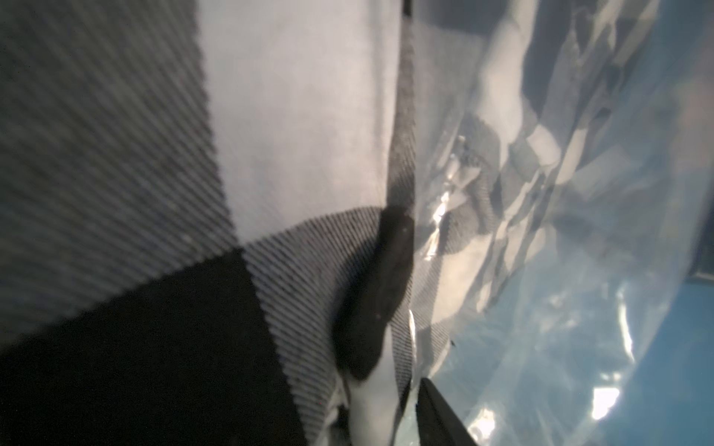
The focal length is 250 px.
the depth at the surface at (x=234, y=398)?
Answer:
It's about 6.2 cm away.
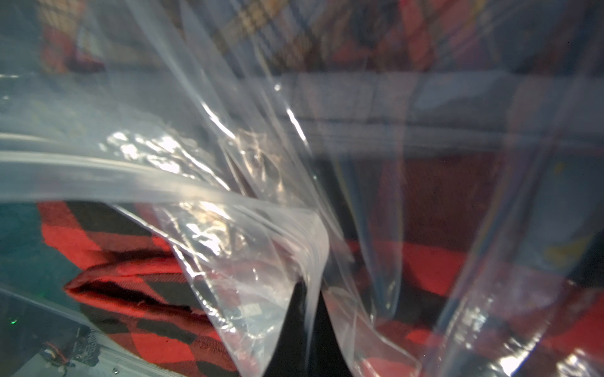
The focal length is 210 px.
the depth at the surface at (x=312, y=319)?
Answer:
It's about 7.2 cm away.
